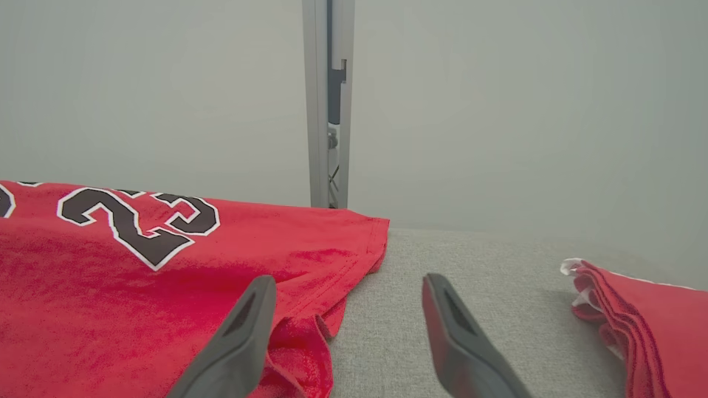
Prompt: Tell me how far it is between point (187, 129) and point (627, 207). [centimeters]
Response: Just about 80.3 cm.

Prompt: Work out which of point (348, 396) and point (187, 129) is closer to the camera.
Response: Going with point (348, 396).

Prompt: how far away is point (627, 207) from the camera in this shot
[centimeters]
Response: 68.4 cm.

Prompt: dist point (620, 310) to point (401, 159) in centimeters?
Response: The distance is about 47.7 cm.

Prompt: Estimate how far from the lens point (401, 159) is. [centimeters]
Response: Estimated at 66.7 cm.

